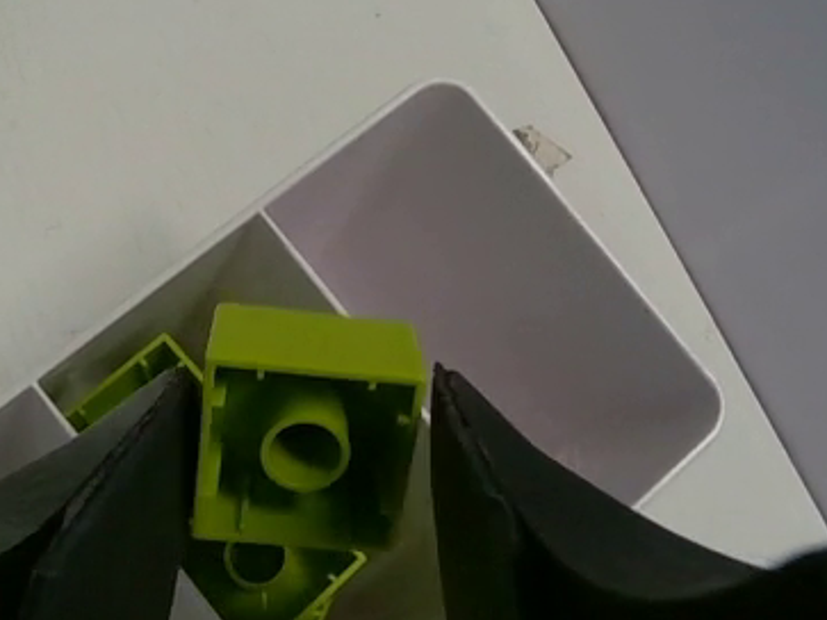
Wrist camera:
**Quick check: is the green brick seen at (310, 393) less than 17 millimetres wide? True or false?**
False.

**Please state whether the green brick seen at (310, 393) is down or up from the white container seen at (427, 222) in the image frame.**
Down.

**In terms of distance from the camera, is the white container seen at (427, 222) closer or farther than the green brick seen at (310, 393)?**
Farther.

